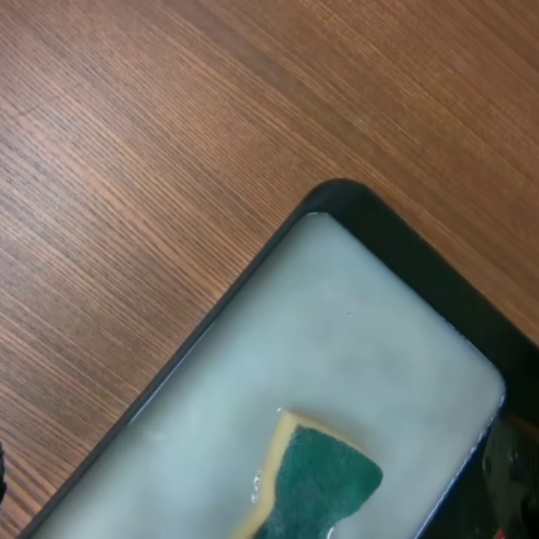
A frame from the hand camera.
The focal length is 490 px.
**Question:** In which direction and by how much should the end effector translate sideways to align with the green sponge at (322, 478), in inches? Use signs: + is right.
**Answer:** 1.5

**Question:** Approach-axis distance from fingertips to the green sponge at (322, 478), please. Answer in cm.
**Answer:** 10.0

